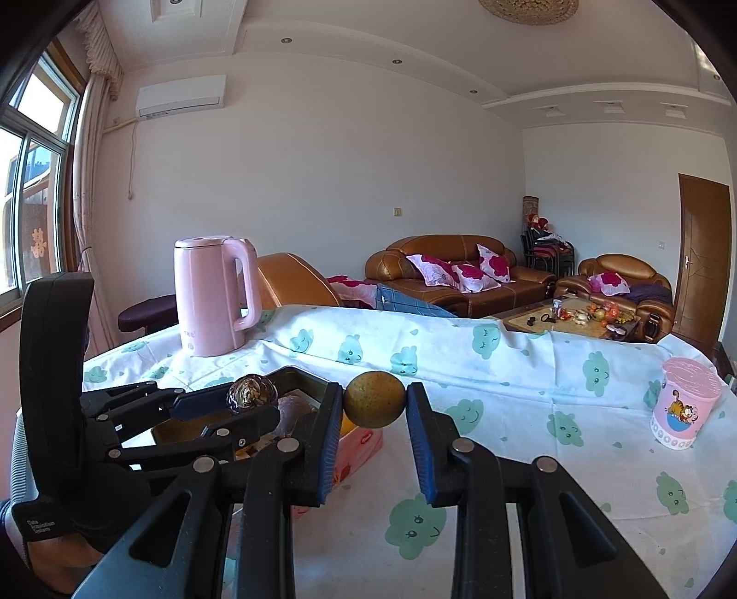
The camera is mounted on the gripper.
> how far away is point (277, 158) from the camera in this shot
(a) 0.96 m
(b) 1.40 m
(c) 2.04 m
(d) 2.98 m
c
> between point (564, 171) and point (524, 449) which is further from camera
(a) point (564, 171)
(b) point (524, 449)
a
> Point (462, 167) is how far from the camera?
(a) 1.37 m
(b) 3.02 m
(c) 2.04 m
(d) 4.49 m
b
> How far back from the lens is point (600, 356)?
(a) 0.14 m
(b) 0.30 m
(c) 0.03 m
(d) 0.07 m
b
> Can you tell if point (249, 336) is more than 0.3 m away from the camera?
(a) No
(b) Yes
b
> camera to point (348, 101) distance pls
(a) 1.46 m
(b) 2.18 m
b
> need distance point (600, 356) to point (524, 449)
(a) 0.20 m
(b) 0.38 m
a
